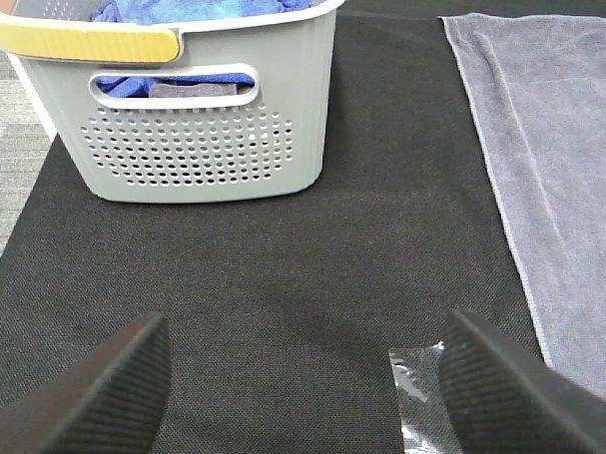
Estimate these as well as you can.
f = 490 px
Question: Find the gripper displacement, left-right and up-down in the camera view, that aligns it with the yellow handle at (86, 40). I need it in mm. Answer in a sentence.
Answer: I'd say 135 mm left and 66 mm up.

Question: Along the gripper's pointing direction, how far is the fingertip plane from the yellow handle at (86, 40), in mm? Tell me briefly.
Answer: Roughly 235 mm ahead of the tips.

